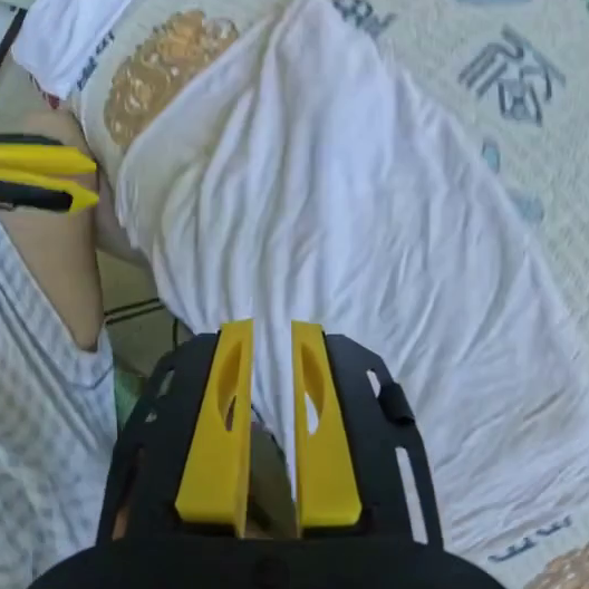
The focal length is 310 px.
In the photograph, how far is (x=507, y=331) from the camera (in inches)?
4.85

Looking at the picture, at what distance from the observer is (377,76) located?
0.435ft

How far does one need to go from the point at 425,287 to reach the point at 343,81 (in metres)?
0.108

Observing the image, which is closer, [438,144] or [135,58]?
[438,144]

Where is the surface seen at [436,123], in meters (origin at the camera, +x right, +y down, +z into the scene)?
(0.066, -0.079, 0.126)

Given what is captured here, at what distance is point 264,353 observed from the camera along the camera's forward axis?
0.161 meters

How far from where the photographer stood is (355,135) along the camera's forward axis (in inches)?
5.50

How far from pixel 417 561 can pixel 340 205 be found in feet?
0.450

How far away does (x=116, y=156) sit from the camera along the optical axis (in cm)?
19.4

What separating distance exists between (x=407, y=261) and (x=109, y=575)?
0.482 ft

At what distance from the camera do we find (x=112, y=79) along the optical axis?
191 mm

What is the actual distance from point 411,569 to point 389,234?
0.126 m

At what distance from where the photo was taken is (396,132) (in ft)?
0.437

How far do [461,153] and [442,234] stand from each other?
3.9 cm

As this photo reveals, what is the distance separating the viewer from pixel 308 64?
0.144 metres

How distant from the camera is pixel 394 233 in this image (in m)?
0.139

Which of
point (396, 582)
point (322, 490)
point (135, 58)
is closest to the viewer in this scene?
point (396, 582)

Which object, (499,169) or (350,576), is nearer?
(350,576)

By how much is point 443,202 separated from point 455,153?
0.078 ft

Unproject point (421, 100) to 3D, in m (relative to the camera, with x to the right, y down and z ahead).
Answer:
(0.060, -0.091, 0.127)

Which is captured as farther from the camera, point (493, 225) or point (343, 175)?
point (343, 175)

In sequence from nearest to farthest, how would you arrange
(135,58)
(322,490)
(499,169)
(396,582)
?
(396,582)
(322,490)
(499,169)
(135,58)

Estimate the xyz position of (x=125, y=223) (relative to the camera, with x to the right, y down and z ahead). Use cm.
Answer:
(-11.5, -5.1, 19.5)
